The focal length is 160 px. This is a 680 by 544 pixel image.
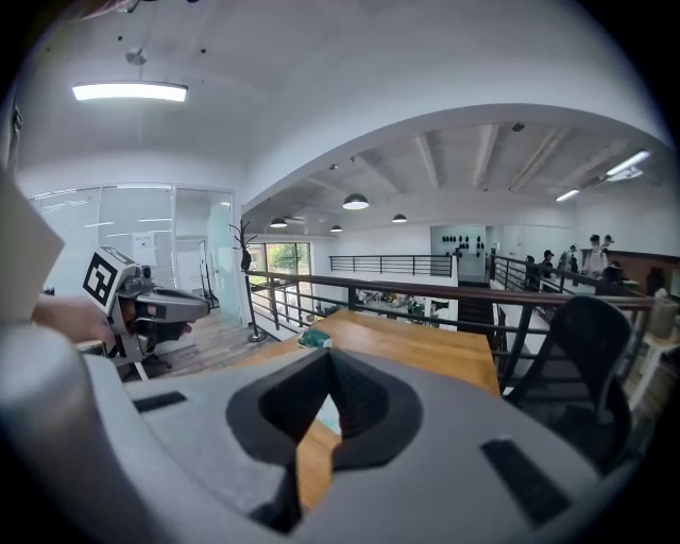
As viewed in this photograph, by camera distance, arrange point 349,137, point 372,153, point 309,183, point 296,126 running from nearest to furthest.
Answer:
point 349,137 < point 296,126 < point 372,153 < point 309,183

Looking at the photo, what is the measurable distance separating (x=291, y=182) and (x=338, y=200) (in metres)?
4.712

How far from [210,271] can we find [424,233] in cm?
711.5

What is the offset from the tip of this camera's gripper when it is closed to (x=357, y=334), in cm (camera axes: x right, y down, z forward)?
(14.8, 32.2, 78.5)

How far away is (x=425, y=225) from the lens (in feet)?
18.855

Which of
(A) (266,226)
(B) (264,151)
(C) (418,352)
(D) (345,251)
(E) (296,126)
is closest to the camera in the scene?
(C) (418,352)

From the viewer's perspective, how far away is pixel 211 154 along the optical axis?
1851 millimetres

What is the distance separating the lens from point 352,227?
712.7cm

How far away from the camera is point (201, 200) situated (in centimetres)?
210.6

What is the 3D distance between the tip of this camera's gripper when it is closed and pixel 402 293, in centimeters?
110.2

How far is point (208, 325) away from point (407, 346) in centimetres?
340.2

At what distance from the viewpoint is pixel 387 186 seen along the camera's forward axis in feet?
16.451

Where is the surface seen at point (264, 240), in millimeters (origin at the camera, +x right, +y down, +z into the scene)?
(-2583, -1095, 5641)

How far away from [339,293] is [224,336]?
552.1 cm

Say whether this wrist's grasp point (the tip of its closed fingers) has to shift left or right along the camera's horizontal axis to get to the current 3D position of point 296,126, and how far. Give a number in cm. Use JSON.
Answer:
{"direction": "left", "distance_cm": 42.3}

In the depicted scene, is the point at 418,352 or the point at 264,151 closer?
the point at 418,352

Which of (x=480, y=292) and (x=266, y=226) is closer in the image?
(x=480, y=292)

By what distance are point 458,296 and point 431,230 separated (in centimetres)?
598.8

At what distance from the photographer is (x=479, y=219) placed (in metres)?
4.423

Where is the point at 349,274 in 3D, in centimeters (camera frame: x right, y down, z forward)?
(76.7, 22.9, 783.9)

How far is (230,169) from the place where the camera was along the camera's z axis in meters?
2.127

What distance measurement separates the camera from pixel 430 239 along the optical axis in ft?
18.675

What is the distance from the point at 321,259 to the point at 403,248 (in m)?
3.894

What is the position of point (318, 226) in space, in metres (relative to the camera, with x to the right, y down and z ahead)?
(-0.615, -1.747, 6.319)

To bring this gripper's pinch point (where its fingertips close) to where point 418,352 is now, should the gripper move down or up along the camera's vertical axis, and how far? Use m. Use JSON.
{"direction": "down", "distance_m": 0.336}

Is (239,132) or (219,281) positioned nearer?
(239,132)

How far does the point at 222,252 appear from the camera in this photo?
8.404 feet
